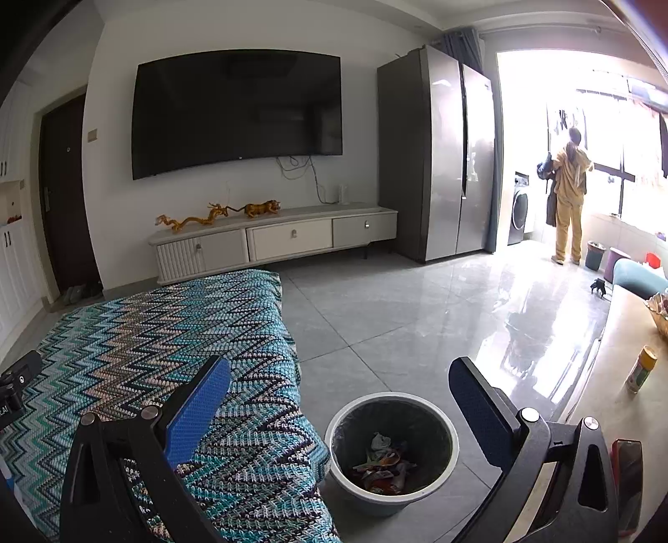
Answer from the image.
From the viewpoint of this photo, the surface at (231,199) is 1.61 m away.
The trash bin at (446,422) lies at roughly 0.42 m from the camera.
In camera coordinates, the grey tile floor at (397,313) has a depth of 1.29 m.
The surface at (355,261) is at a depth of 1.97 m.
Taking depth into account, the grey tile floor at (397,313) and the surface at (467,410) are 1.23 m apart.
In this image, the depth of the surface at (210,137) is roughly 1.34 m.
From the trash bin at (446,422) to the surface at (231,199) it is 1.75 m.
